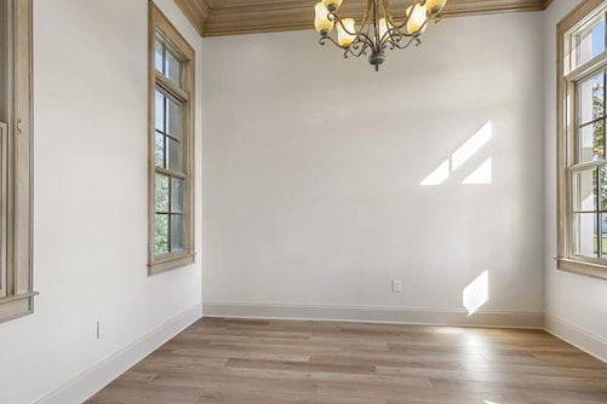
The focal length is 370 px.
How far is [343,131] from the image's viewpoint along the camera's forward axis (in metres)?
4.07

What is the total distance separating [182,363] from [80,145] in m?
1.72

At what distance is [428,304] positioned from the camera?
12.8 ft

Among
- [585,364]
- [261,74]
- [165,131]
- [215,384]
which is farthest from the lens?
[261,74]

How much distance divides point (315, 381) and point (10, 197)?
2079 millimetres

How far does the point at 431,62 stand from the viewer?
4.00m

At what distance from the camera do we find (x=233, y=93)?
4224 mm

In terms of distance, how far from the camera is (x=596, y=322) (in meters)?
3.05

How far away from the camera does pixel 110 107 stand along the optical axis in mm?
2541

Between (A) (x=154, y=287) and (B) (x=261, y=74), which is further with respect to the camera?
(B) (x=261, y=74)

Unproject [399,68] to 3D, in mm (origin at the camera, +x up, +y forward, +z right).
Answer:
(1407, 4018, 1002)

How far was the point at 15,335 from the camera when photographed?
1731 mm

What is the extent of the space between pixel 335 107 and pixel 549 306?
9.66 feet

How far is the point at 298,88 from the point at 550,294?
10.8 ft

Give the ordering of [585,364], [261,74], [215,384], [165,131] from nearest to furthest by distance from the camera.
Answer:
[215,384] < [585,364] < [165,131] < [261,74]

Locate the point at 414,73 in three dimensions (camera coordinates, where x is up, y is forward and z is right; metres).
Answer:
(1.35, 4.00, 1.16)

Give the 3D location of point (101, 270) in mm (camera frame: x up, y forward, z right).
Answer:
(-449, 2383, -1326)

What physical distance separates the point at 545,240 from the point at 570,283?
533 mm

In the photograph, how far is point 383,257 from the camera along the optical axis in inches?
157

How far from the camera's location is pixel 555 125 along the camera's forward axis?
12.0ft

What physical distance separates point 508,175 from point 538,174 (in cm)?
28

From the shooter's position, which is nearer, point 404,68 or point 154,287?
point 154,287

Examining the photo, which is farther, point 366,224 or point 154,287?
point 366,224
